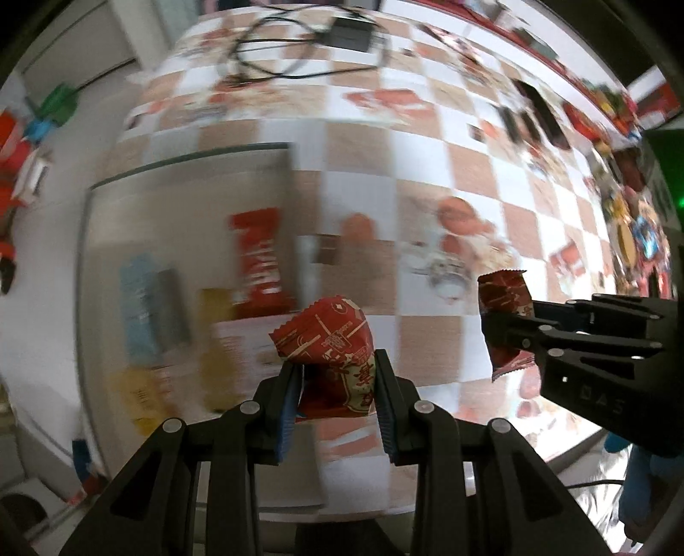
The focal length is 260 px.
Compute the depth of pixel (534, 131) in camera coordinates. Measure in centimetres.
About 26.4 centimetres from the camera.
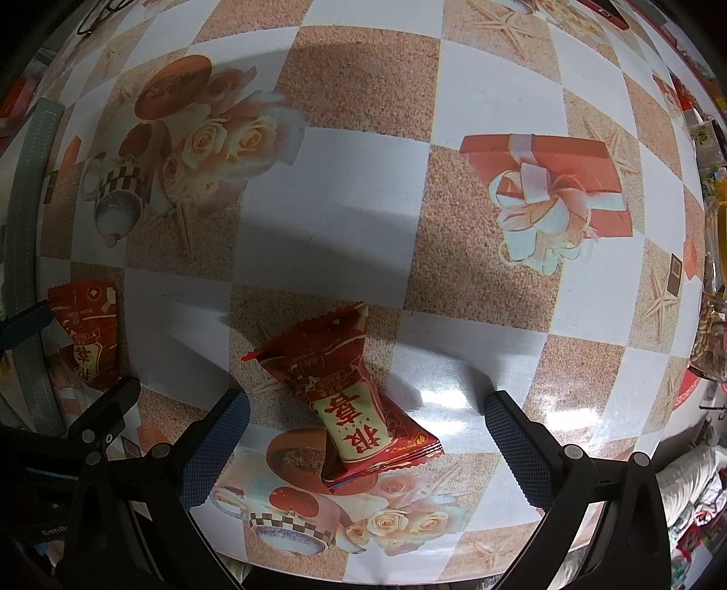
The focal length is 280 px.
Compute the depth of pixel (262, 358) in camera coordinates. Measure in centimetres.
About 15.6 centimetres from the camera.
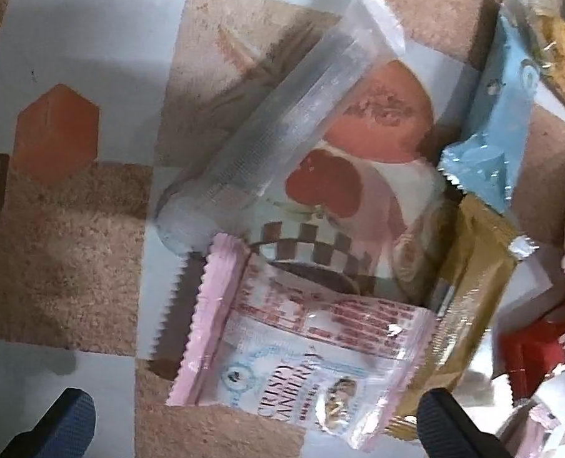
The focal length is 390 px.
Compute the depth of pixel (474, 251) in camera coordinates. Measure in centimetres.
About 14.5 centimetres from the camera.
